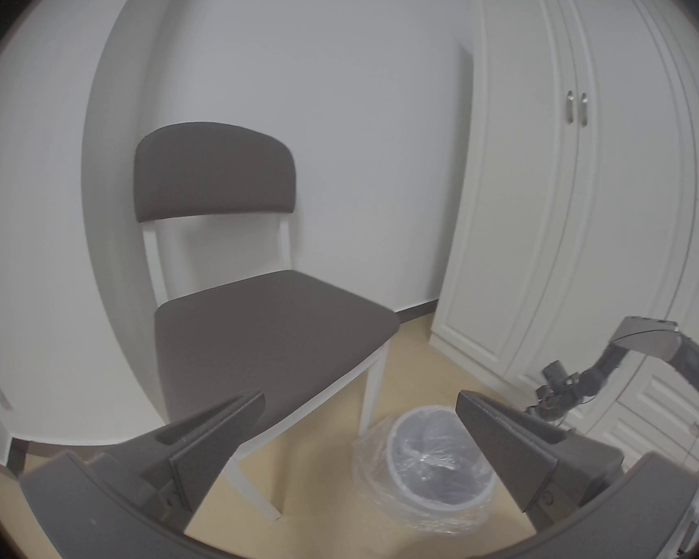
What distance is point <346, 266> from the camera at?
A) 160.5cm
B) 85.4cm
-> B
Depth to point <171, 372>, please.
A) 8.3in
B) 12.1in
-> A
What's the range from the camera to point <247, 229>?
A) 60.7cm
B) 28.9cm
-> A
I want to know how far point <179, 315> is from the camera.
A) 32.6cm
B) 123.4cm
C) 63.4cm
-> A
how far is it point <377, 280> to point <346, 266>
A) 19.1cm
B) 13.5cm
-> A
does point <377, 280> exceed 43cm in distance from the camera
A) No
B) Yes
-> B
